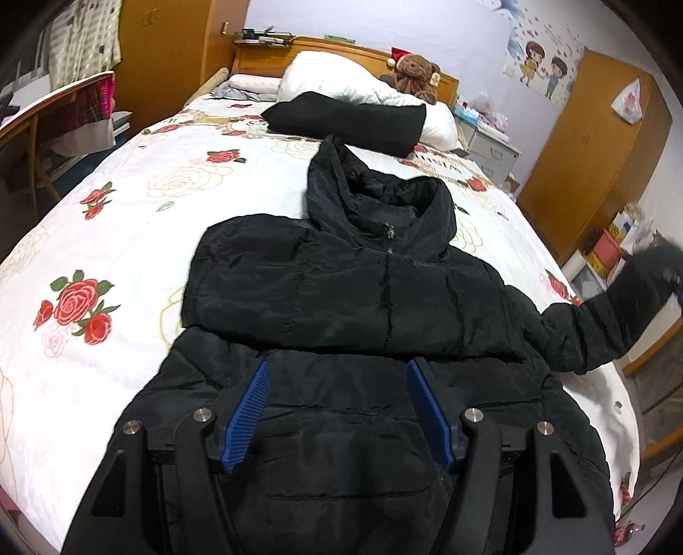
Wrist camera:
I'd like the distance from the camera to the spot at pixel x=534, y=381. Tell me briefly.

Maybe 24.5 cm.

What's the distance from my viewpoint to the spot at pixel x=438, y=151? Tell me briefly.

About 103.1 cm from the camera.

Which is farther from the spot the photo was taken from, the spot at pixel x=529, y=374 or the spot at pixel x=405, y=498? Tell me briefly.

Looks like the spot at pixel x=529, y=374.

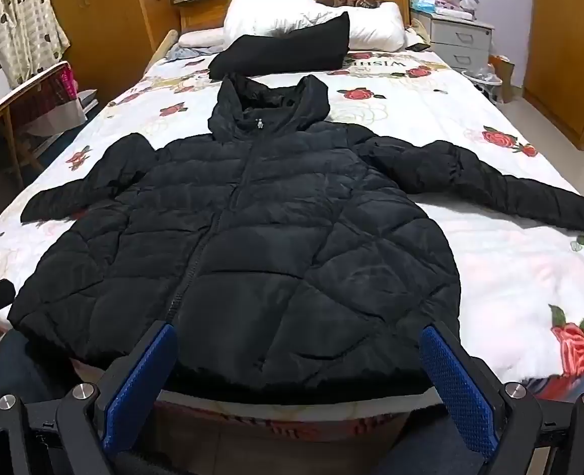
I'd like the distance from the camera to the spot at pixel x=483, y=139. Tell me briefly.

Maybe 57.7 cm.

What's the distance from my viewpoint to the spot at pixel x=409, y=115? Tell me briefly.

About 68.1 cm from the camera.

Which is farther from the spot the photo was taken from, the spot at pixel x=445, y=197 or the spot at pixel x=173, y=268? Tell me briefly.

Looks like the spot at pixel x=445, y=197.

